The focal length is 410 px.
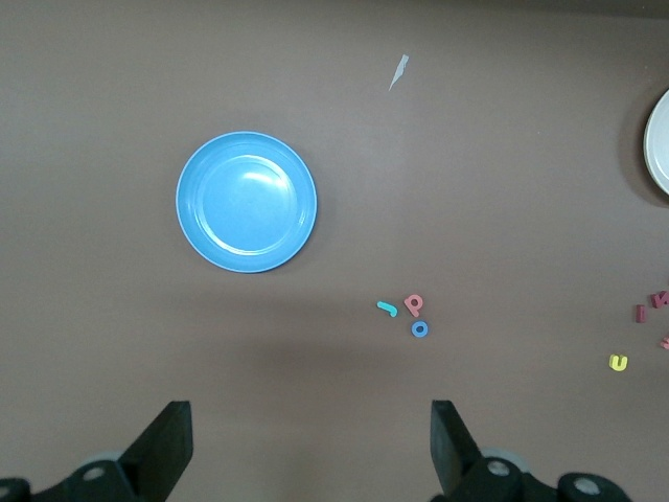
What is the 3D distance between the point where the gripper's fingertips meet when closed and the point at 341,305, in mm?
454

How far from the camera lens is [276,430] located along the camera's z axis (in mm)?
637

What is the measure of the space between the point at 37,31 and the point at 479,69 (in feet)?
2.079

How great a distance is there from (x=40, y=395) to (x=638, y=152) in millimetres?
988

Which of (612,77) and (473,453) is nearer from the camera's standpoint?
(473,453)

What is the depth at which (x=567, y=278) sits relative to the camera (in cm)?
62.2

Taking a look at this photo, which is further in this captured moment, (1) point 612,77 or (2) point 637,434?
(2) point 637,434

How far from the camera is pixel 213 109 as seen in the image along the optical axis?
1.923ft

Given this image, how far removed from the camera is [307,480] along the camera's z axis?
0.647m

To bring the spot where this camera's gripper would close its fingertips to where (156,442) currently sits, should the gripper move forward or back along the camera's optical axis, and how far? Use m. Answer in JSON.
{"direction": "back", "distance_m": 0.043}

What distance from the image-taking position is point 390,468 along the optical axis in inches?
25.48

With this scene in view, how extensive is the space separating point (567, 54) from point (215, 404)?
746mm

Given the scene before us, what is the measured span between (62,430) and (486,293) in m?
0.695

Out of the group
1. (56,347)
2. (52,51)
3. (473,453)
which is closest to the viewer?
(473,453)

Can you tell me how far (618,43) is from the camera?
1.930ft

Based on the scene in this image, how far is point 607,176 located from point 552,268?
161 millimetres

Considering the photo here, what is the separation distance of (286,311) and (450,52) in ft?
1.477

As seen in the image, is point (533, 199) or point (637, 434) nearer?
point (533, 199)

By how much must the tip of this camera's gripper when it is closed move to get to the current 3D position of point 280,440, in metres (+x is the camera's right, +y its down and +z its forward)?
(-0.080, 0.231, 0.475)

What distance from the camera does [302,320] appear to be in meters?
0.619

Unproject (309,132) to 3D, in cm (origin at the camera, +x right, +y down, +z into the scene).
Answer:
(-4.1, -18.0, 59.2)

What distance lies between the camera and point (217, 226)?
0.597 m

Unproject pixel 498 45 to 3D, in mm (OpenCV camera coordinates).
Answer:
(234, -306, 585)

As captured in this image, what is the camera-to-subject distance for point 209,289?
0.612 meters

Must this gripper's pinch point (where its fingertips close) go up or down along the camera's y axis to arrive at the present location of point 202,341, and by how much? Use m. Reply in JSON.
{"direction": "down", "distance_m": 0.069}

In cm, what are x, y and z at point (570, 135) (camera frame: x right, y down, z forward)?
(34.7, -17.9, 60.0)

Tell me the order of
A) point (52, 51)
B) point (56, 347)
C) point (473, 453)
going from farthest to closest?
point (56, 347) → point (52, 51) → point (473, 453)
